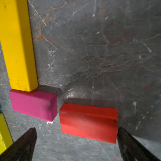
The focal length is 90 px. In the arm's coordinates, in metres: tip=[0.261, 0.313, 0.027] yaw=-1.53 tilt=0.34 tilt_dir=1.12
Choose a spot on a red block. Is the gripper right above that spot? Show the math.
Red block: pixel (88, 122)
Going straight down, the gripper lands at: (80, 131)
Gap right in the image ≈ 0.008 m
Gap up in the image ≈ 0.013 m
Image right, in the arm's axes = (cos(yaw), sin(yaw)) = (cos(-1.53), sin(-1.53)) = (0.041, -0.999)
Image up, in the arm's axes = (-sin(yaw), cos(yaw)) = (0.999, 0.041)
Move = gap right · image right + gap up · image up = 0.008 · (0.041, -0.999) + 0.013 · (0.999, 0.041) = (0.013, -0.007) m
Goal = tip + move = (0.261, 0.313) + (0.013, -0.007) = (0.274, 0.306) m
Length of the move = √(0.013² + (-0.007)²) = 0.015 m
Lined up (within 0.02 m)? 0.015 < 0.02, so yes
